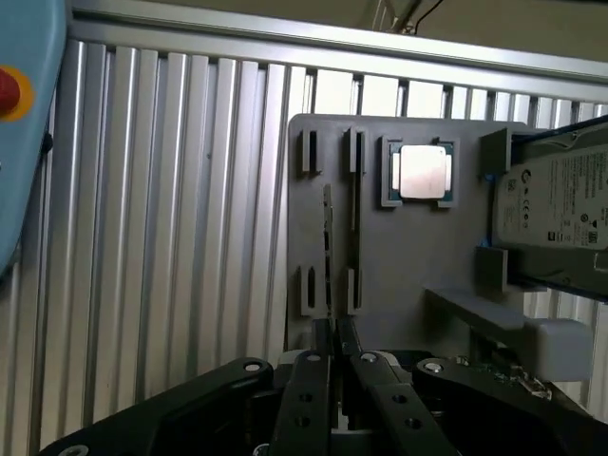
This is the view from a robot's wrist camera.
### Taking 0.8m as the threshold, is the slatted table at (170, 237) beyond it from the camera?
No

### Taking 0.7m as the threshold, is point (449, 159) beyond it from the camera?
No

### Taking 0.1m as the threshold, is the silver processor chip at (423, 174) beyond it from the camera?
Yes

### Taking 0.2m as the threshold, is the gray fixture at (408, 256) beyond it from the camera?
Yes

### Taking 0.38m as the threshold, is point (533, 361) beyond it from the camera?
No

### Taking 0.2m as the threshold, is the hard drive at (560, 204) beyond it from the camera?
Yes

